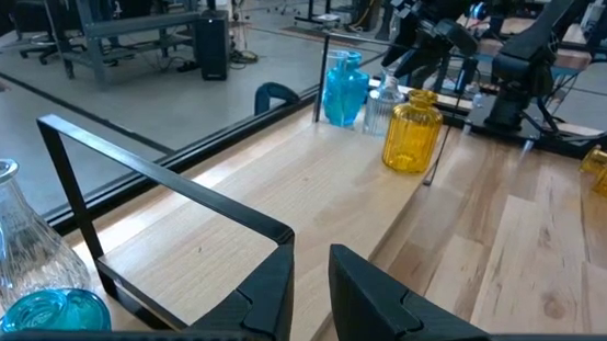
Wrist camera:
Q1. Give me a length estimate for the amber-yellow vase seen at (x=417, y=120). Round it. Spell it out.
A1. ten centimetres

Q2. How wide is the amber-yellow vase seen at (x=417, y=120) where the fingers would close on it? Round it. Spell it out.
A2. six centimetres

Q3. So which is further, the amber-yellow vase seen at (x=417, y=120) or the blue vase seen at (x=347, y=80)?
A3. the blue vase

